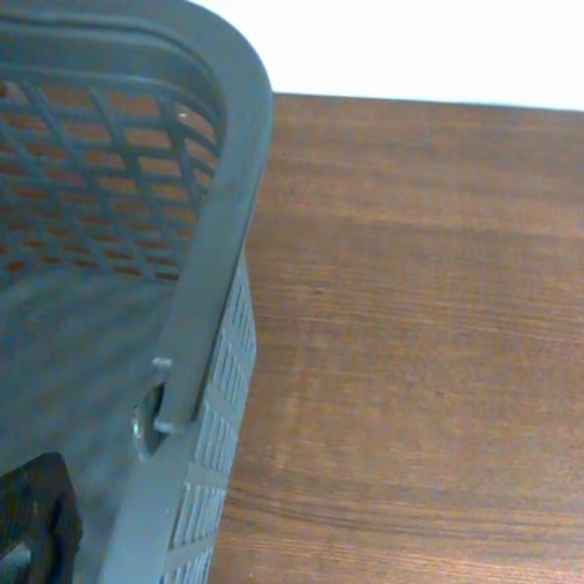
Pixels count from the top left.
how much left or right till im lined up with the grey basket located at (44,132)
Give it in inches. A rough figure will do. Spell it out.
left: six inches

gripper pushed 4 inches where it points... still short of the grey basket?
yes

